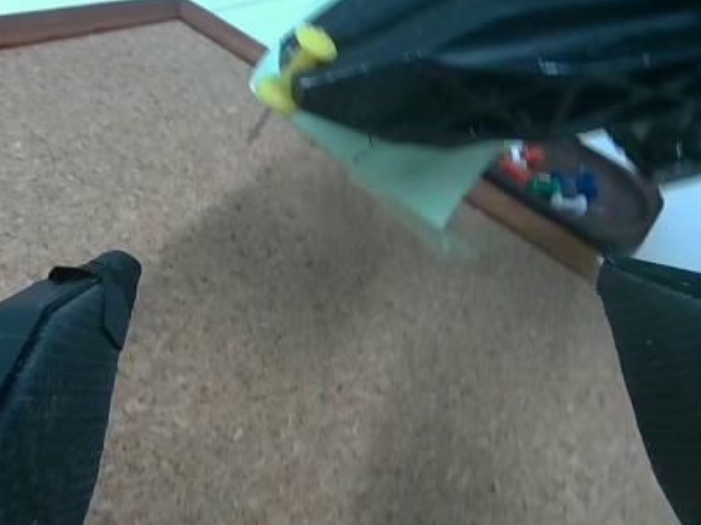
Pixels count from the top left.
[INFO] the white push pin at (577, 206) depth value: 0.273 m
